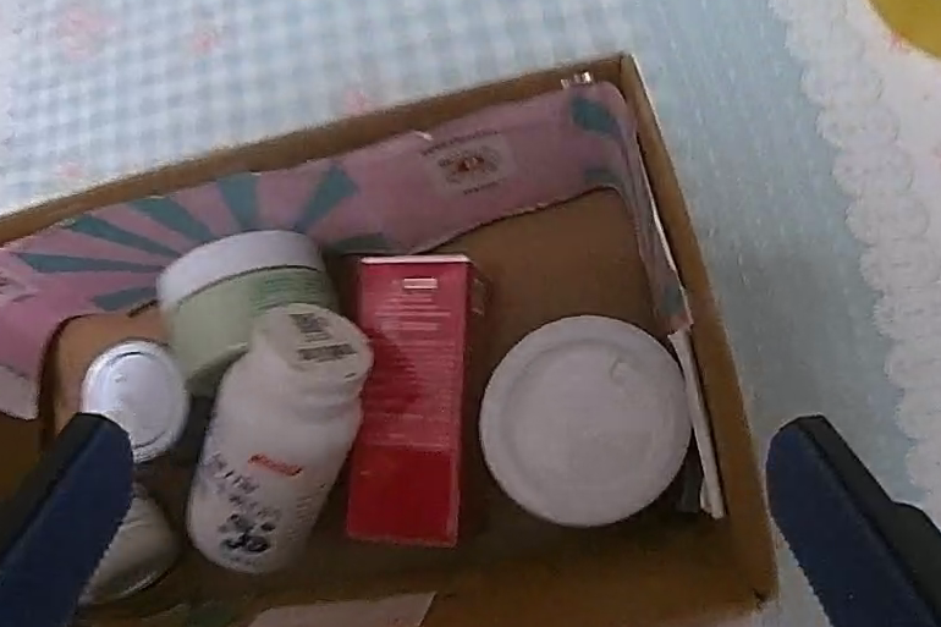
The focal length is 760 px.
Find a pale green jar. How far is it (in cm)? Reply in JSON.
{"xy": [243, 300], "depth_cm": 26.7}
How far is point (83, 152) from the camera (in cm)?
38.2
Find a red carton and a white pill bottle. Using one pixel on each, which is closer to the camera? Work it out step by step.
Red carton: pixel (414, 397), depth ≈ 26.2 cm
White pill bottle: pixel (274, 440), depth ≈ 23.5 cm
Comparison: 23.5 < 26.2
Answer: white pill bottle
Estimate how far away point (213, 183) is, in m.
0.25
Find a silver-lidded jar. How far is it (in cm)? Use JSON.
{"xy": [133, 391], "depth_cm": 28.4}
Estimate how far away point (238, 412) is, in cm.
23.9
